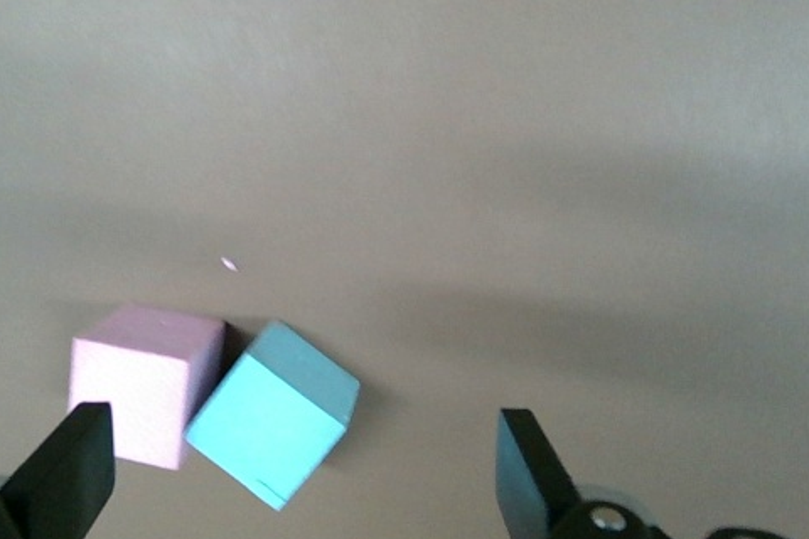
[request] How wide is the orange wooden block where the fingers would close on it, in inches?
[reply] The camera can't see the orange wooden block from here.
